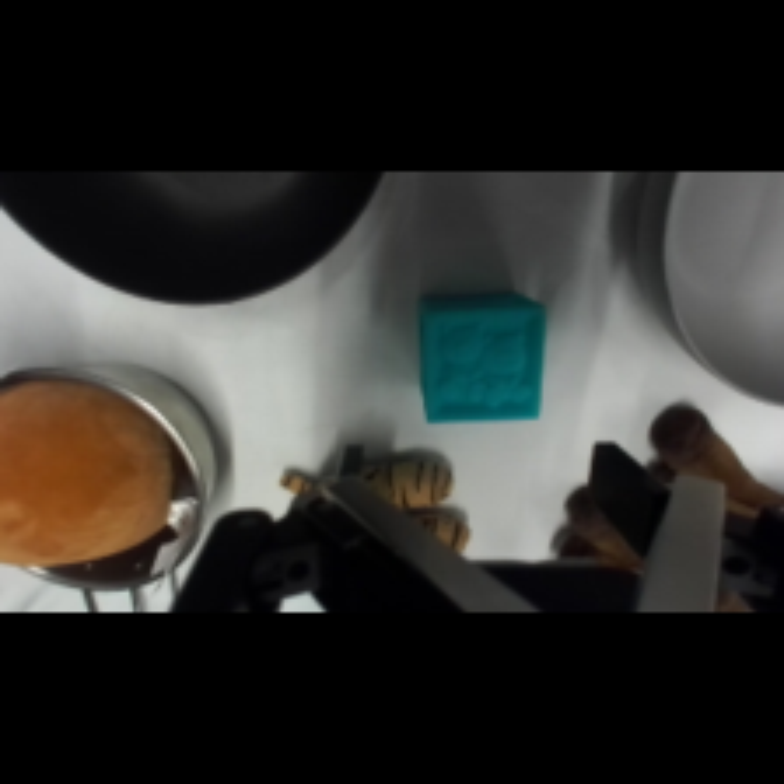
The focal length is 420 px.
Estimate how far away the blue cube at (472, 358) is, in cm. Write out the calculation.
Physical span ~ 5.8 cm
Edge pixels: (421, 358), (544, 358)
Apparent span = 544 - 421 = 123 px
Distance from the camera = focal length * physical span / apparent span = 420 * 5.8 / 123 = 19.8 cm
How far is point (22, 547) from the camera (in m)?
0.195
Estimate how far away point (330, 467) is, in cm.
27.4
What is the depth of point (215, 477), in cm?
26.2
